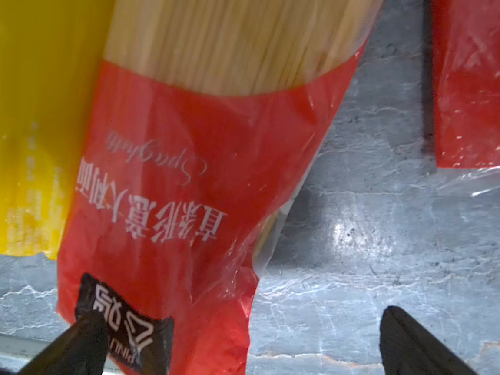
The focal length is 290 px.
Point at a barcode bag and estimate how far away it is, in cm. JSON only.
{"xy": [248, 0], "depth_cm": 7.7}
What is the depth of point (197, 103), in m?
0.081
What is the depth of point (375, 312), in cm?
14.0
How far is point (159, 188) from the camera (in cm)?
8.3
